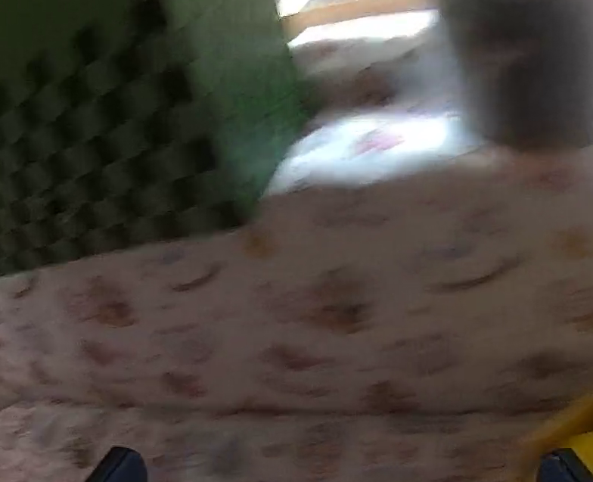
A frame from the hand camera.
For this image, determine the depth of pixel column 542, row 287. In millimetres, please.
176 mm
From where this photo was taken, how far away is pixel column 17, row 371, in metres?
0.327 m
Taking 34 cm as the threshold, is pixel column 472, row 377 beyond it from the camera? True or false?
false
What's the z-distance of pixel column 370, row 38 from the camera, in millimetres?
246 mm
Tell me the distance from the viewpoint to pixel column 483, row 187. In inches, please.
6.3 in
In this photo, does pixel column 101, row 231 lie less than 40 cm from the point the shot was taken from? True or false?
true
